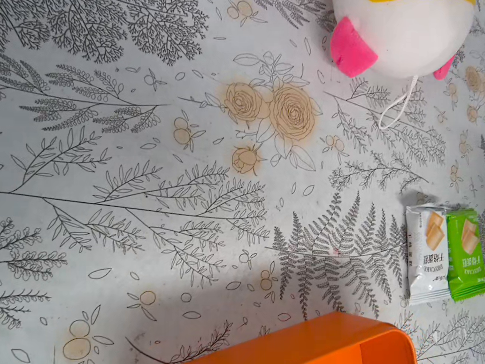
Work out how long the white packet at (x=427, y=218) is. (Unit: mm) around 82mm
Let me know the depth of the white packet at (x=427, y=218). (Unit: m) Roughly 0.283m from the viewpoint.
